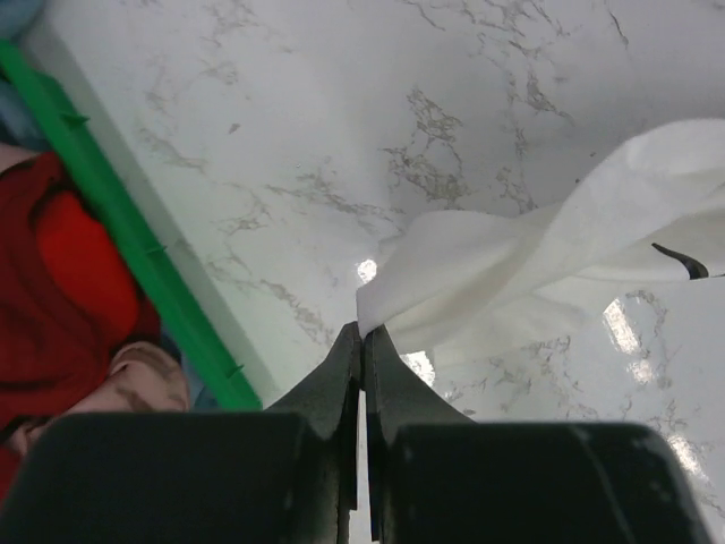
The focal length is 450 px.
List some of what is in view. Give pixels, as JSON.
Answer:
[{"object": "cloth", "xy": [532, 249]}]

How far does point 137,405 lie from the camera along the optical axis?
0.37m

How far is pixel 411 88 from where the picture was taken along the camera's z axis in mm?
350

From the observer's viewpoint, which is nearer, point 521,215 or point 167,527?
point 167,527

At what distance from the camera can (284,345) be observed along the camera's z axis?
40.3 centimetres

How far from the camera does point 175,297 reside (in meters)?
0.37

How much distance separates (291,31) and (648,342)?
0.39m

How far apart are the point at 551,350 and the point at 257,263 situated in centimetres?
26.5

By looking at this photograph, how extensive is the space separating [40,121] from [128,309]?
154mm

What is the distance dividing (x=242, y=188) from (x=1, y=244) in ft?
0.57

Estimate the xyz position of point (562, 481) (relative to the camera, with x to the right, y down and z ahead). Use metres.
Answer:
(0.014, 0.015, 0.031)

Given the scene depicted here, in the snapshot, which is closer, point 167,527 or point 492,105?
point 167,527

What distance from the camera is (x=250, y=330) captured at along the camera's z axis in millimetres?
403

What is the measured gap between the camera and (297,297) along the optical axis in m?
0.39

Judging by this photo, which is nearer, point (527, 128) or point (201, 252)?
point (527, 128)

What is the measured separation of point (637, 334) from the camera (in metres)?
0.37

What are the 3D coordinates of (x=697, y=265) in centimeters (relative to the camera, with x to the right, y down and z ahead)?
(18.9, -0.5, 25.3)

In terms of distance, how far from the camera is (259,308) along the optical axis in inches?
15.67
